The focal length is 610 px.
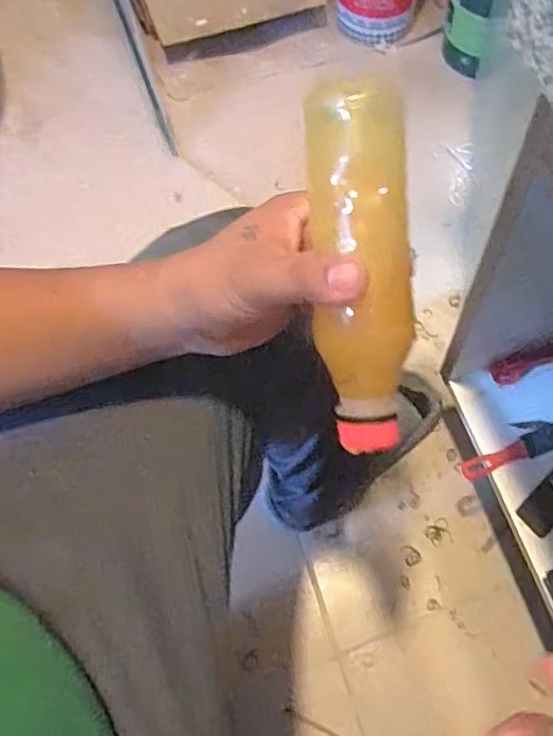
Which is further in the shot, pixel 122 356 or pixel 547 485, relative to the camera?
pixel 547 485

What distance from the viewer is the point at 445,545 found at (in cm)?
82.1

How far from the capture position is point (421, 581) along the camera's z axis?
81.4 cm

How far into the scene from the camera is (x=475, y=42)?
1.080 meters

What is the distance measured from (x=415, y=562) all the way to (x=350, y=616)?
107mm

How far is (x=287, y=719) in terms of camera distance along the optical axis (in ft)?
2.525

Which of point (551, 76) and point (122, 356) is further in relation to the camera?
point (122, 356)

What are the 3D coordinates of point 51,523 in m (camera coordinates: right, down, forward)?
(-0.122, 0.086, 0.388)

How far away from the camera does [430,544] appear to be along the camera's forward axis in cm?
82.4

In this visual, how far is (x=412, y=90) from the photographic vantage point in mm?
1213

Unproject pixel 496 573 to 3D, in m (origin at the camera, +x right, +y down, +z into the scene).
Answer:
(0.298, 0.269, 0.797)

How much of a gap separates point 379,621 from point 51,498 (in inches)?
21.80

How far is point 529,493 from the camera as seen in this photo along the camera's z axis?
0.671 m

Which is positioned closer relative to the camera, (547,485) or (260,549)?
(547,485)

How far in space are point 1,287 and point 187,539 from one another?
0.576 feet

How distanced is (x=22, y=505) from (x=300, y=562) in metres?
0.517

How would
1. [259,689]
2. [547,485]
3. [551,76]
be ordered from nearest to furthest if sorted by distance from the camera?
[551,76] < [547,485] < [259,689]

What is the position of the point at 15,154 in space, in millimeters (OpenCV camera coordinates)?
(-458, -397, 1179)

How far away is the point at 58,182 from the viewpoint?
117.6 centimetres

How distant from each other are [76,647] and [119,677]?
0.028 m

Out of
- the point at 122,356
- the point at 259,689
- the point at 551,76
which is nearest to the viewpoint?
the point at 551,76

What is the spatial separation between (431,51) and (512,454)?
90.1 centimetres

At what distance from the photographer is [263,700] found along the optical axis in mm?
785
